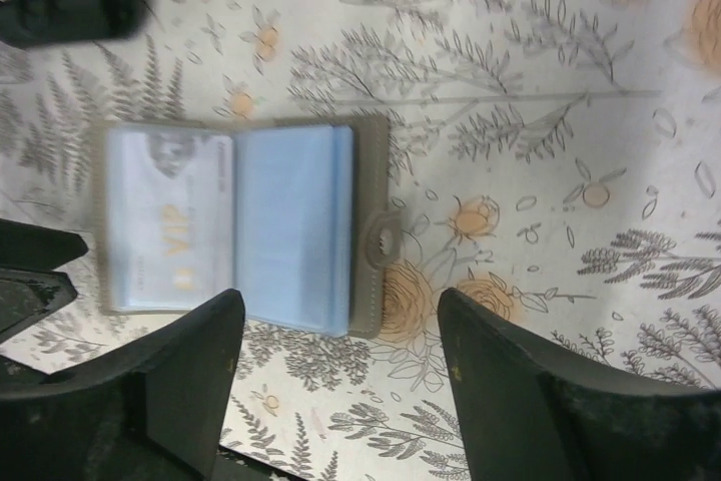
the card holder seen at (286, 303) depth (from camera) - 20.6 centimeters
spatial distance the card holder seen at (286, 303) to the wallet seen at (236, 210) - 5.5 centimeters
the wallet seen at (236, 210) width estimate - 10.0 centimeters
